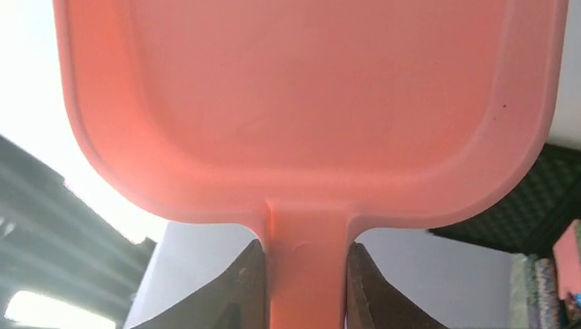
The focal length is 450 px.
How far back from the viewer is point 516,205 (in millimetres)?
764

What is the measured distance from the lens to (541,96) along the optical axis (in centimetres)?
12.4

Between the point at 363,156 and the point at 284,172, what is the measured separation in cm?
2.7

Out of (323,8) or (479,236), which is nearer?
(323,8)

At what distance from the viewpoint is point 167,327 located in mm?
74

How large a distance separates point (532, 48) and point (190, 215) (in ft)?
0.372

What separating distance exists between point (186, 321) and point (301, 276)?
2.26 inches

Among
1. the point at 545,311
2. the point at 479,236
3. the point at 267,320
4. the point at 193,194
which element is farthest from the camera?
the point at 479,236

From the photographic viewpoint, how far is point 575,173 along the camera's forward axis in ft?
2.164

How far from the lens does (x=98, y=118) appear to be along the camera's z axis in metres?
0.139

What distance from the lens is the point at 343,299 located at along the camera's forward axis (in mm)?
129

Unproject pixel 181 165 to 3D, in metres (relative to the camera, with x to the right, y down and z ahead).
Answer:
(-0.036, 0.001, 0.151)

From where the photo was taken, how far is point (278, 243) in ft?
0.434

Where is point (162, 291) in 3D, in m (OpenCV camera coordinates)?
(-0.300, 0.301, 1.062)

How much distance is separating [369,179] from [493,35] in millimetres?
60

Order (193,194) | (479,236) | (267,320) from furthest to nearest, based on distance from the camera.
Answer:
1. (479,236)
2. (193,194)
3. (267,320)

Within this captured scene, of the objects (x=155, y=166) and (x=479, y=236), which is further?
(x=479, y=236)

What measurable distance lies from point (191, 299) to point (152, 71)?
0.087 meters

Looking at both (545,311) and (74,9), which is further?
(545,311)

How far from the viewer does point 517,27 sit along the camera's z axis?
13.4 centimetres

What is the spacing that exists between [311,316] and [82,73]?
98 millimetres

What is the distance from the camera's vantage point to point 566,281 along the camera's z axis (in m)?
0.694

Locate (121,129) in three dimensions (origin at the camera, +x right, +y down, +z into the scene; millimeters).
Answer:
(-53, -11, 145)
